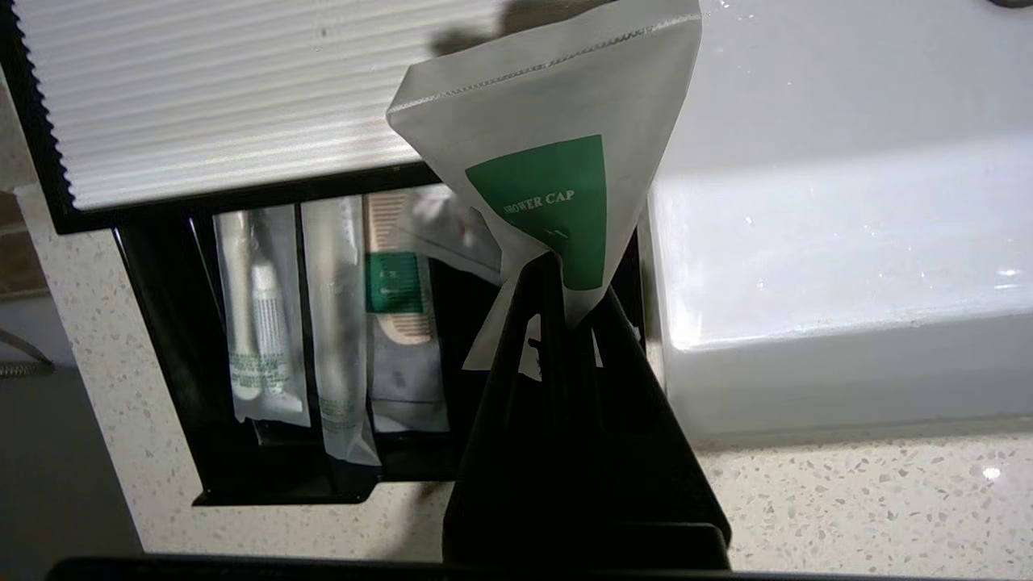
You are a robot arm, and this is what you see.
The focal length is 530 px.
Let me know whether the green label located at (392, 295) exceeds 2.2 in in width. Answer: No
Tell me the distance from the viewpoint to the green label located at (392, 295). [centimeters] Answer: 23.3 cm
